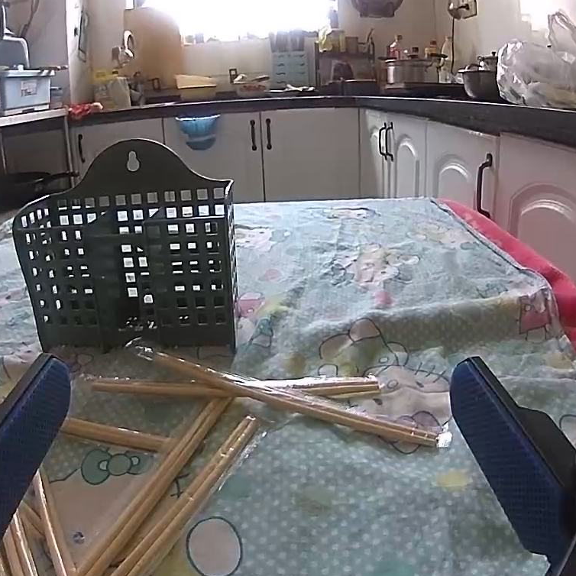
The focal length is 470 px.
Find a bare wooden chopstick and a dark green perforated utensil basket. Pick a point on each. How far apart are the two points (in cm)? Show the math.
Bare wooden chopstick: pixel (301, 403), depth ≈ 27.7 cm
Dark green perforated utensil basket: pixel (127, 255), depth ≈ 34.8 cm
Gap across the image ≈ 15.5 cm
Depth gap = 34.8 − 27.7 = 7.1 cm
Distance = √(gap across the image² + depth gap²) = √(15.5² + 7.1²) = 17.0 cm
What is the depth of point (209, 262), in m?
0.345
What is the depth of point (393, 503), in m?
0.194
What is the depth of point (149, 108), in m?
1.886
